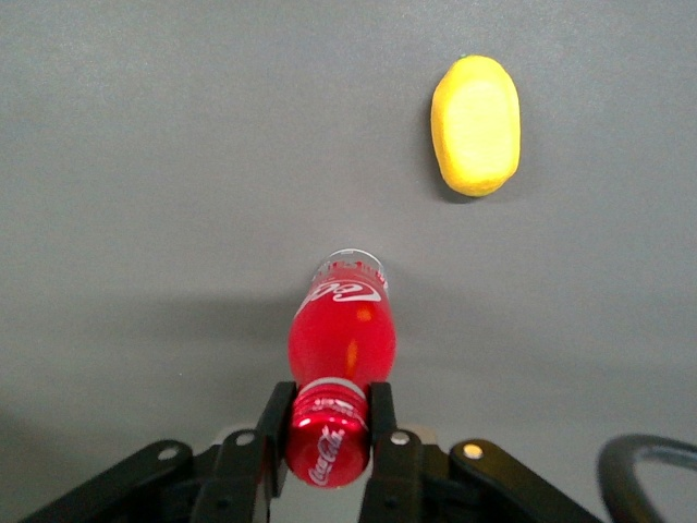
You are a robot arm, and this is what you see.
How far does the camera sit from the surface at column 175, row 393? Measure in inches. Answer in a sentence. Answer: From where the picture was taken, the surface at column 175, row 393 is about 13.0 inches away.
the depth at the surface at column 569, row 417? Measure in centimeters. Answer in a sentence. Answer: Seen from the camera, the surface at column 569, row 417 lies at a depth of 32.3 centimeters.
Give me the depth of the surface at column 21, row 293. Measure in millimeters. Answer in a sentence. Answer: The z-distance from the camera to the surface at column 21, row 293 is 314 millimeters.
